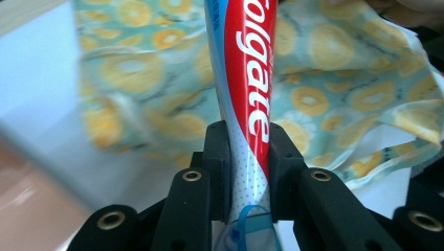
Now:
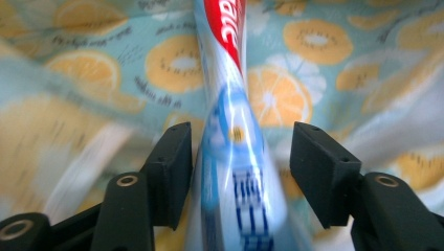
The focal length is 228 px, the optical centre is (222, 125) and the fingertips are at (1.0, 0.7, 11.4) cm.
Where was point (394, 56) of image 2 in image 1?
[349, 113]
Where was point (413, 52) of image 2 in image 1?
[358, 112]
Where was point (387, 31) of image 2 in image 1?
[346, 95]
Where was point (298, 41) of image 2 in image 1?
[299, 101]
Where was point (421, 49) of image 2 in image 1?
[362, 111]
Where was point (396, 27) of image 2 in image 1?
[350, 94]
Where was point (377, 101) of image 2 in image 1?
[342, 138]
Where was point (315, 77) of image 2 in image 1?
[310, 123]
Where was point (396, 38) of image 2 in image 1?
[350, 101]
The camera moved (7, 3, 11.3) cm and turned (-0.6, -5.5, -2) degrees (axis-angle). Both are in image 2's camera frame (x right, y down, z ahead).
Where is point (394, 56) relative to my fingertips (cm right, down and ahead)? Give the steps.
In image 1: (349, 113)
Lens distortion: small
With the camera's turn undone = (349, 113) rotated by (0.6, 5.5, 2) degrees = (380, 115)
Parallax in y = 115 − 56 = 59 px
Pixels from centre = 115 − 125 = -10 px
Depth = (focal length × move down − pixels from centre × move ahead) ÷ parallax = (228 × 3 − (-10) × 11.3) ÷ 59 = (684 − (-113)) ÷ 59 = 797 ÷ 59 = 13.5 cm
Right of the camera = (x − centre x) × depth ÷ focal length = (394 − 222) × 13.5 ÷ 228 = 10.2 cm
Down from the camera = (y − centre y) × depth ÷ focal length = (56 − 125) × 13.5 ÷ 228 = -4.1 cm
Offset = (right, down, depth) − fingertips = (10.2, -4.1, 13.5) − (1.0, 0.7, 11.4) = (9.2, -4.8, 2.1) cm
Between the fingers? no
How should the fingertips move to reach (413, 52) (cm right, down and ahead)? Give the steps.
In image 1: (358, 112)
Lens distortion: small
With the camera's turn undone = (358, 112) rotated by (0.6, 5.5, 2) degrees = (390, 114)
Parallax in y = 114 − 52 = 62 px
Pixels from centre = 114 − 125 = -11 px
Depth = (focal length × move down − pixels from centre × move ahead) ÷ parallax = (228 × 3 − (-11) × 11.3) ÷ 62 = (684 − (-124.3)) ÷ 62 = 808.3 ÷ 62 = 13.0 cm
Right of the camera = (x − centre x) × depth ÷ focal length = (413 − 222) × 13.0 ÷ 228 = 10.9 cm
Down from the camera = (y − centre y) × depth ÷ focal length = (52 − 125) × 13.0 ÷ 228 = -4.2 cm
Offset = (right, down, depth) − fingertips = (10.9, -4.2, 13.0) − (1.0, 0.7, 11.4) = (9.9, -4.9, 1.6) cm
Between the fingers? no
